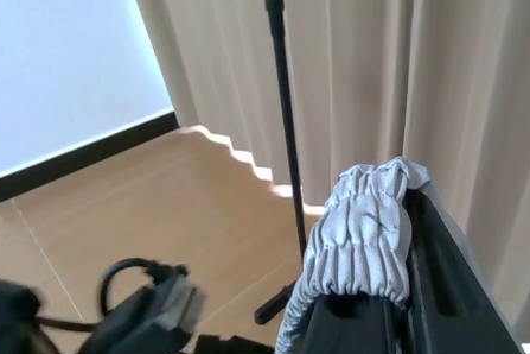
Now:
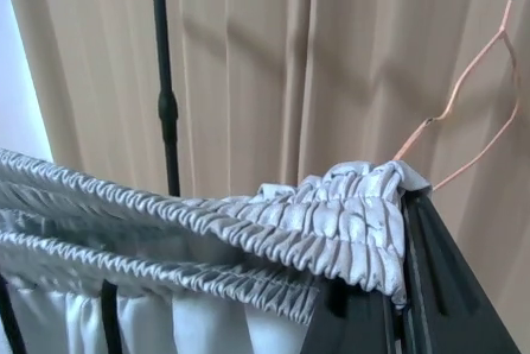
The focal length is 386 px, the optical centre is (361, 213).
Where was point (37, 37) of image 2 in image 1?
out of view
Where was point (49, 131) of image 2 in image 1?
[160, 44]
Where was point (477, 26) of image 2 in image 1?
out of view
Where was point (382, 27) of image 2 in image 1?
out of view
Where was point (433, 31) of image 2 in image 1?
out of view
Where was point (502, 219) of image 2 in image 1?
out of view
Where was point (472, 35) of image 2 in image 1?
out of view
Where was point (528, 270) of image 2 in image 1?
out of view
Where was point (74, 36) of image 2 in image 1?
out of view
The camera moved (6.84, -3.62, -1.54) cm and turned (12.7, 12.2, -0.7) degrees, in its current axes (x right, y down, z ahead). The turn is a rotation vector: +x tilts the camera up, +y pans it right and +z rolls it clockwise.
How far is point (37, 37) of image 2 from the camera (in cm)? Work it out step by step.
Match in image 1: out of view, so can't triangulate
Depth by eye ≈ 105.3 cm
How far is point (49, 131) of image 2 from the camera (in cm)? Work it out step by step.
Match in image 1: (160, 44)
Lens distortion: too large to triangulate
Depth by eye ≈ 124.5 cm
